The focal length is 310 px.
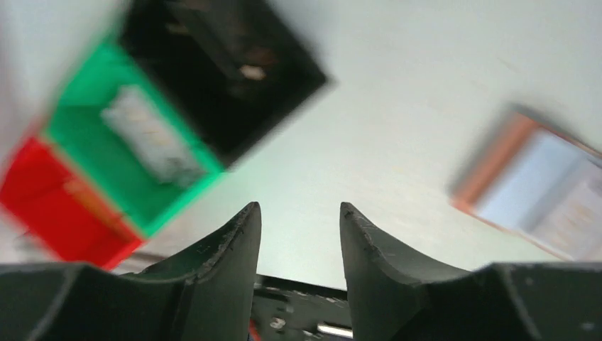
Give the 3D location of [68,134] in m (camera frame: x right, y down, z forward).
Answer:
(-0.230, -0.037, 0.297)

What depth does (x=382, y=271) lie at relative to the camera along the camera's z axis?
69mm

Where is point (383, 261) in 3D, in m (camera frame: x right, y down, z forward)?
(0.020, 0.023, 0.077)

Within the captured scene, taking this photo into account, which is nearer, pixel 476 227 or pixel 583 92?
pixel 583 92

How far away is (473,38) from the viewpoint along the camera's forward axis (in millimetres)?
267

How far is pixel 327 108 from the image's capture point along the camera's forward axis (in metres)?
0.308

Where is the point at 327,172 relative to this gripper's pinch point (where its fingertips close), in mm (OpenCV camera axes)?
(29, -17, 183)

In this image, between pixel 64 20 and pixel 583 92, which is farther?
pixel 64 20

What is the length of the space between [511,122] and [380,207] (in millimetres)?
149

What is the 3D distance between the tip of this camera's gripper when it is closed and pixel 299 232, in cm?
22.2

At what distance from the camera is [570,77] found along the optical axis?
0.870ft

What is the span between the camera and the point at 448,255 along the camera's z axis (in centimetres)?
34.5

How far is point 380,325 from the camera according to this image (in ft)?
0.235

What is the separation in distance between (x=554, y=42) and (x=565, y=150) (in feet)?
0.307

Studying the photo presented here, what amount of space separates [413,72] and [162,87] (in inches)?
8.84

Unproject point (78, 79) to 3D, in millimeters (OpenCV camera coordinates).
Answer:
(-216, -89, 290)

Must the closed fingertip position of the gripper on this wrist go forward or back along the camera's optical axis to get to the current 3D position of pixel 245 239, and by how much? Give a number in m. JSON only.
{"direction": "back", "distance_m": 0.042}

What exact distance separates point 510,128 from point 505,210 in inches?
3.19

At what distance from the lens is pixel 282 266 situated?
387 millimetres

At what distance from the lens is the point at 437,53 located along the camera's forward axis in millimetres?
275

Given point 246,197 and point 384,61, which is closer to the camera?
point 384,61

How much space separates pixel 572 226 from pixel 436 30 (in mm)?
233

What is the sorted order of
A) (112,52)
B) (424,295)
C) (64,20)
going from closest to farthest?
(424,295) < (112,52) < (64,20)

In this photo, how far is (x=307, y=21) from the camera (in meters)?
0.283

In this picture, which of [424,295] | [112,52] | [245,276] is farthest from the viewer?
[112,52]

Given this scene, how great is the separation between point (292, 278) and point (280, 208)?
0.100 m

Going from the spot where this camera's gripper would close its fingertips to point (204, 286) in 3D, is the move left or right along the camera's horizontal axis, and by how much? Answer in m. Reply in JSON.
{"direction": "left", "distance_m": 0.019}
